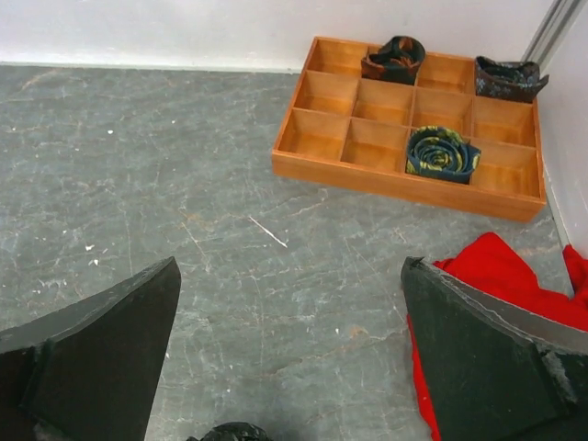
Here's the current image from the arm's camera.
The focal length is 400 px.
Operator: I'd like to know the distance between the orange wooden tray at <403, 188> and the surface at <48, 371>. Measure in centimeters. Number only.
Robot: 48.6
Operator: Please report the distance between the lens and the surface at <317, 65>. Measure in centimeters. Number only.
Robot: 64.5
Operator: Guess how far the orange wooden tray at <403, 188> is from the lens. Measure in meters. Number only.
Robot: 0.514
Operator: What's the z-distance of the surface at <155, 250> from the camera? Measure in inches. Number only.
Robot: 19.8
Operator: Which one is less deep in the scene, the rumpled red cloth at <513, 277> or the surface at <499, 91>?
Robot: rumpled red cloth at <513, 277>
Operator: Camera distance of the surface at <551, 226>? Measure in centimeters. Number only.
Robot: 50.9
